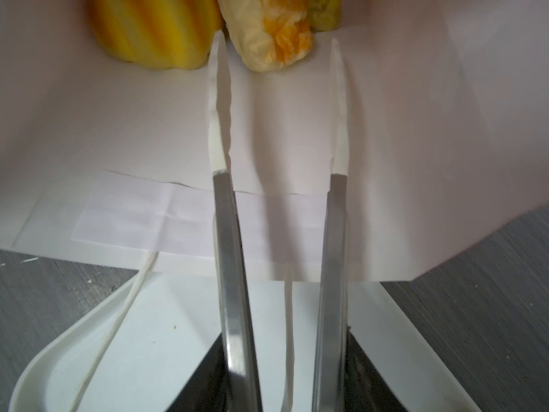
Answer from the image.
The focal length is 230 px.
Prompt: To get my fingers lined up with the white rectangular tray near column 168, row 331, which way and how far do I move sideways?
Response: left by 78 mm

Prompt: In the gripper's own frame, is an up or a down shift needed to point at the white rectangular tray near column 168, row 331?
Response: down

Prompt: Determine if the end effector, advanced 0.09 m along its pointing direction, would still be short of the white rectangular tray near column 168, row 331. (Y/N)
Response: N

